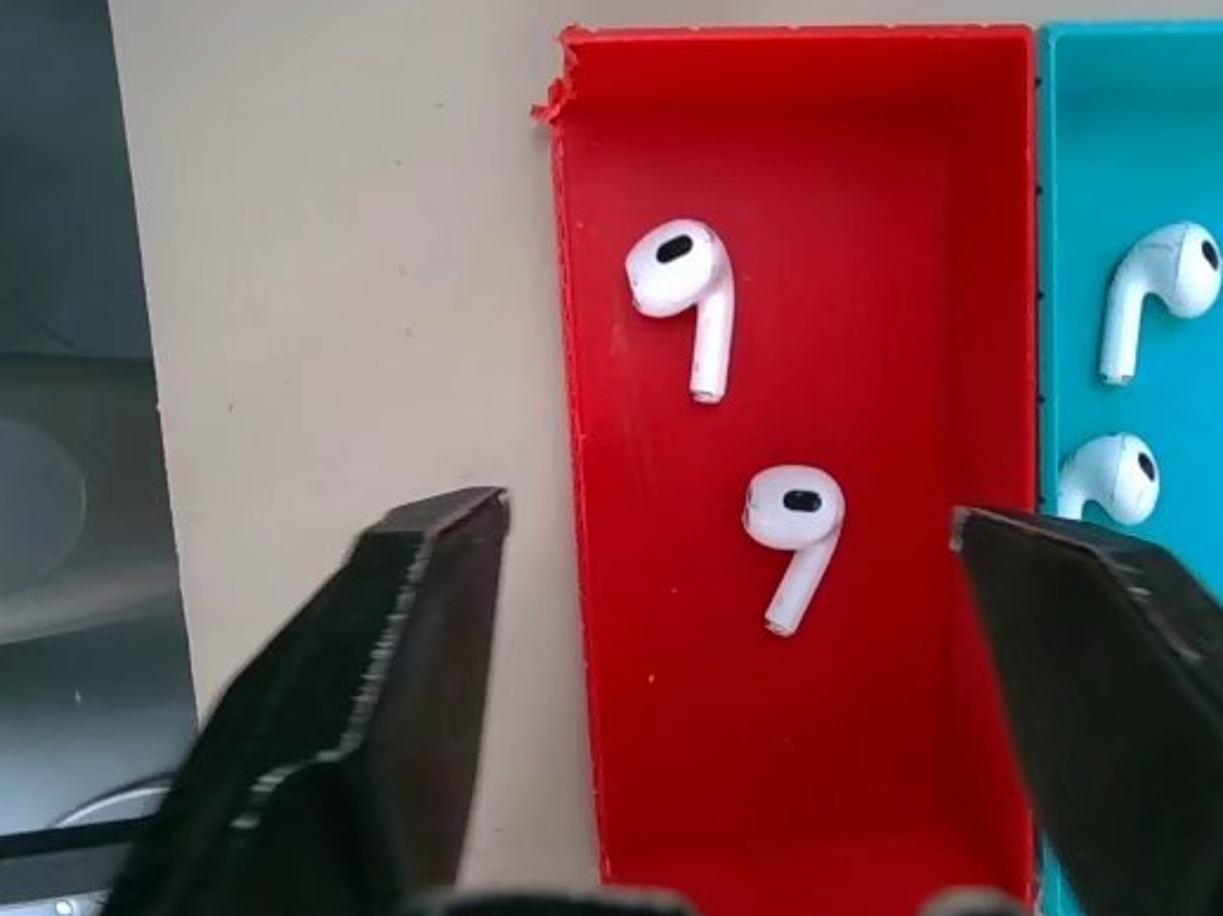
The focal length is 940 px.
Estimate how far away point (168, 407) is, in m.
0.166
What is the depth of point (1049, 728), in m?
0.082
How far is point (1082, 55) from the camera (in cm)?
15.3
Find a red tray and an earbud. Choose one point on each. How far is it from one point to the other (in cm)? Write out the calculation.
Red tray: at (818, 777), depth ≈ 18.0 cm
Earbud: at (676, 263), depth ≈ 15.7 cm
Gap in the image plane ≈ 9.8 cm
Depth gap = 18.0 − 15.7 = 2.3 cm
Distance = √(gap in the image plane² + depth gap²) = √(9.8² + 2.3²) = 10.1 cm
